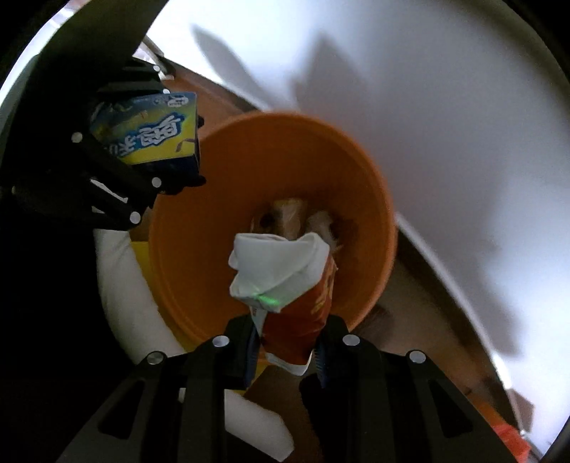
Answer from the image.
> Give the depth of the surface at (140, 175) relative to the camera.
10.5 cm
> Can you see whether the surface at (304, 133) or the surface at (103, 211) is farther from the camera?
the surface at (304, 133)
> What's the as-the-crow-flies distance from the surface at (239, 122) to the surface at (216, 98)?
46.0 cm
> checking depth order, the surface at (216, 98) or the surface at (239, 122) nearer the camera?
the surface at (239, 122)
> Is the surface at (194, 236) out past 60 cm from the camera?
no
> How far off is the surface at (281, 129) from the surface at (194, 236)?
17.0 cm
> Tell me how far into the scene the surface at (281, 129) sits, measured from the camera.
20.2 cm
